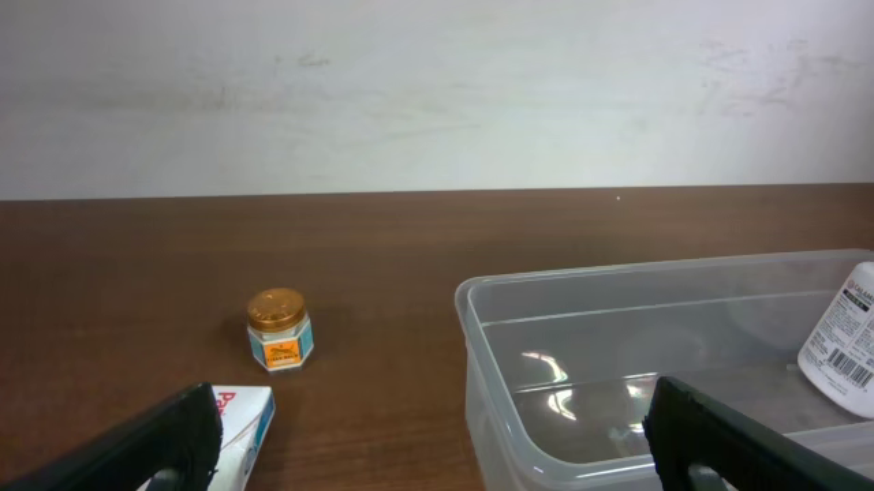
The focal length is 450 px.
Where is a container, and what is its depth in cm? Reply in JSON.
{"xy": [578, 333], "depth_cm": 29.6}
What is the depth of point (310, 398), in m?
0.30
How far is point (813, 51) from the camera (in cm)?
62.6
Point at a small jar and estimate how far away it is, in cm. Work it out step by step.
Location: (280, 328)
Endpoints: (273, 290), (286, 368)
Apparent size = √((286 − 273)² + (368 − 290)²) = 79 px
True size ≈ 5.7 cm
Distance from the camera = focal length × true size / apparent size = 450 × 5.7 / 79 = 32.5 cm
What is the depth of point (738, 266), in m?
0.30
